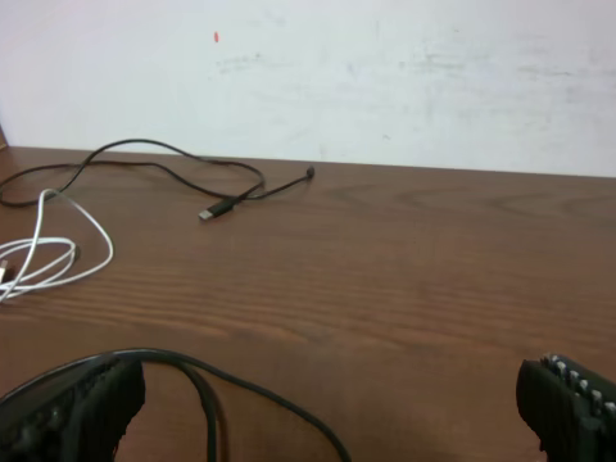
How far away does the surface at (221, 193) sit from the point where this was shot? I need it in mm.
538
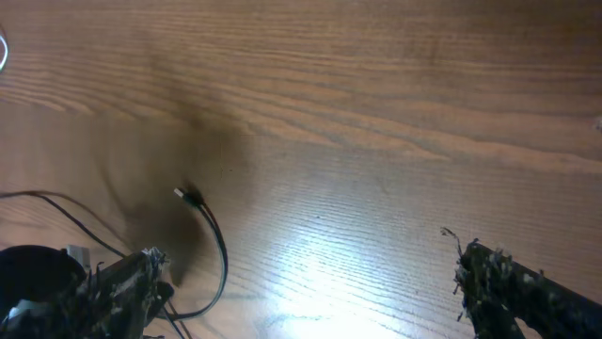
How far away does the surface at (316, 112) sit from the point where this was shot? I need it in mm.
315
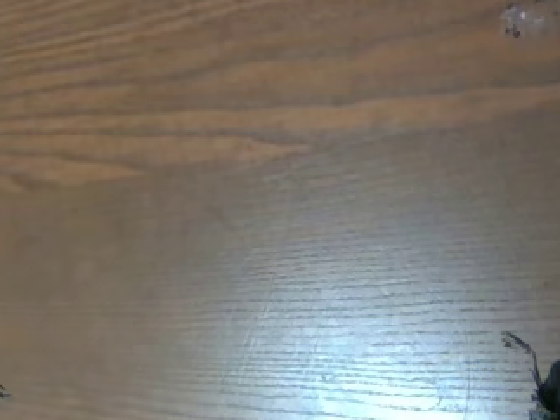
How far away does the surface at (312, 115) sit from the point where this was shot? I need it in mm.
300
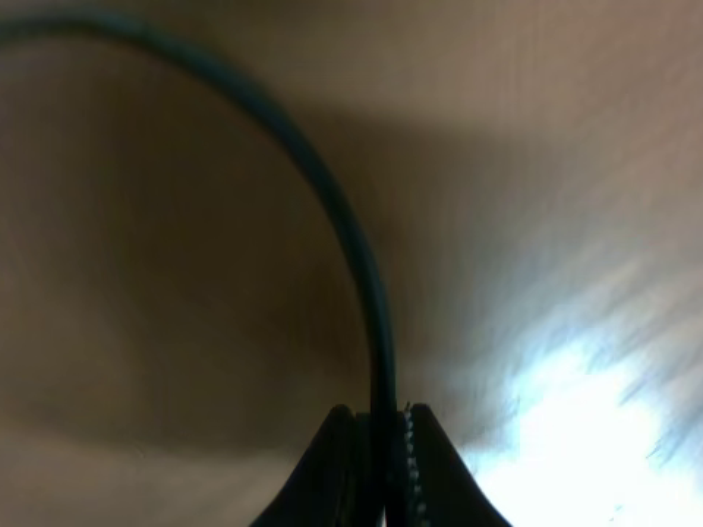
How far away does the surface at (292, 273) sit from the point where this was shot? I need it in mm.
109
